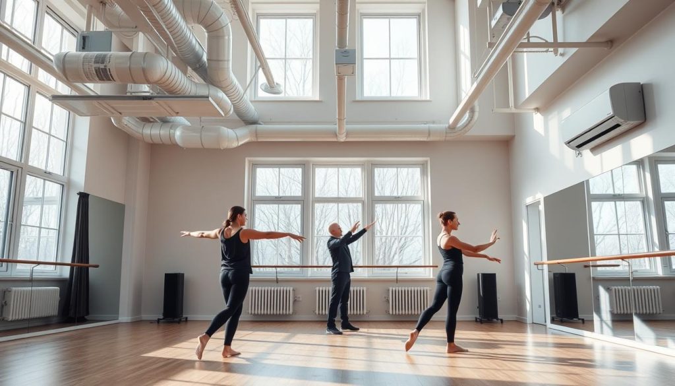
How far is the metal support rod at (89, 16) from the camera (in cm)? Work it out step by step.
Opposite edges: (90, 5), (88, 31)
Real size ≈ 27.4 cm
Size in pixels = √((90 − 88)² + (31 − 5)²) = 26 px
Focal length ≈ 530 px
Distance = focal length × real size ÷ size in pixels = 530 × 27.4 ÷ 26 = 558.5 cm
